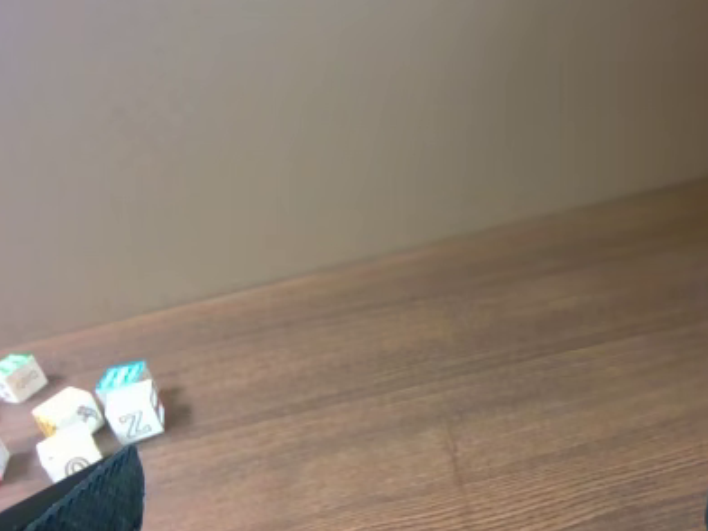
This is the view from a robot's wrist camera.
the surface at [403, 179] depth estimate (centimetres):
61.9
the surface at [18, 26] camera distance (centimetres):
53.4
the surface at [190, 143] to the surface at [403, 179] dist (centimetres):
21.2
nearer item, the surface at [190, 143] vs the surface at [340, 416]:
surface at [340, 416]
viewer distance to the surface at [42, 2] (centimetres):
52.9
